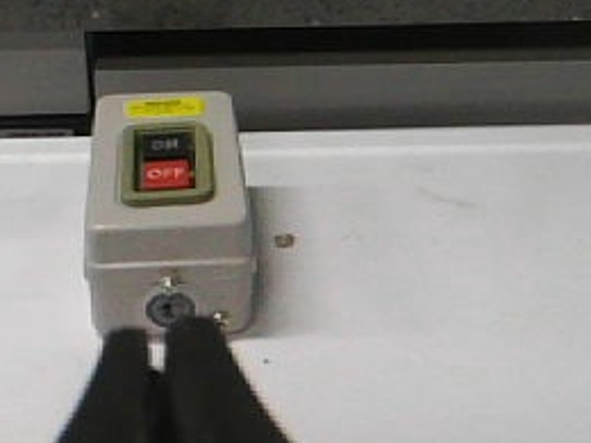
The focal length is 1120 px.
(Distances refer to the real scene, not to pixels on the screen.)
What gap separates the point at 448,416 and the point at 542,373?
0.041 meters

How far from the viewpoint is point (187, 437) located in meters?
0.090

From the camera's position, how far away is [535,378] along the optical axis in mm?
402

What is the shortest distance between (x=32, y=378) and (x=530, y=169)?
248mm

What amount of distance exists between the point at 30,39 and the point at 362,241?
17.9 centimetres

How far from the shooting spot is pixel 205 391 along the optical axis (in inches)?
3.82

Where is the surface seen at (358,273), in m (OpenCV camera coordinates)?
(0.024, 0.020, 0.448)

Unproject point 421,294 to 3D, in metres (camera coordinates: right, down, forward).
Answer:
(0.047, 0.027, 0.439)

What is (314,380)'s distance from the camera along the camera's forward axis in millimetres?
395

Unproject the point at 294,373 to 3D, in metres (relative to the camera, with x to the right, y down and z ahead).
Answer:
(-0.001, 0.052, 0.397)

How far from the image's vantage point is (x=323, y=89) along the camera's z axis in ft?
1.775

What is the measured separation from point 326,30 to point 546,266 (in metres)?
0.152

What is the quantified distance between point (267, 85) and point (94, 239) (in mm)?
180

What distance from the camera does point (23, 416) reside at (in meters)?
0.373

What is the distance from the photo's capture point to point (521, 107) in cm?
55.6

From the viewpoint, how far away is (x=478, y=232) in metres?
0.476

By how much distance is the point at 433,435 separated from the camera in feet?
1.234

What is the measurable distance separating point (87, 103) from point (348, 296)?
0.176 meters
